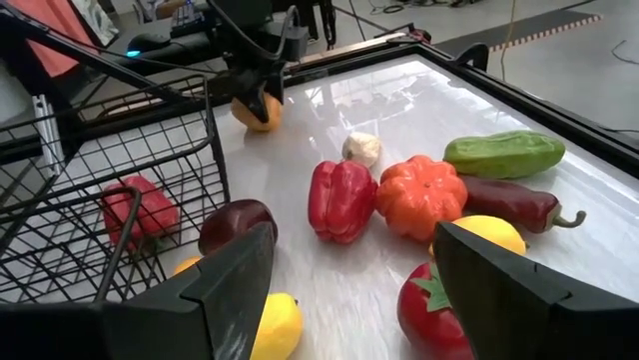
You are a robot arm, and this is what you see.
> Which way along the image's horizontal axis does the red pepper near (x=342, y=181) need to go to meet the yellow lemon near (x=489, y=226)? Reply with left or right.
right
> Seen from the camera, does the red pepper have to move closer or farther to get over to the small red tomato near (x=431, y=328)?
closer
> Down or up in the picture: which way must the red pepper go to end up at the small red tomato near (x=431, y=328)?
down
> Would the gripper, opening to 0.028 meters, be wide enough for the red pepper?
no
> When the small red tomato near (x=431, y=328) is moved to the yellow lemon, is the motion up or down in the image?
up
